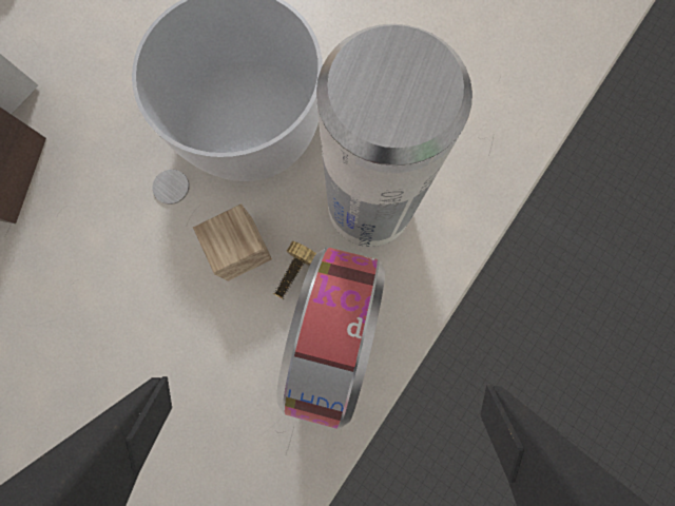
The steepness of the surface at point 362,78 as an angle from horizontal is 0°.
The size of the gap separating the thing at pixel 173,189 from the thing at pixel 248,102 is 0.012 m.
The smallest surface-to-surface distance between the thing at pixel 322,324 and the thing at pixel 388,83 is 0.014 m.
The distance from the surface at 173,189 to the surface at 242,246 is 0.075 m.
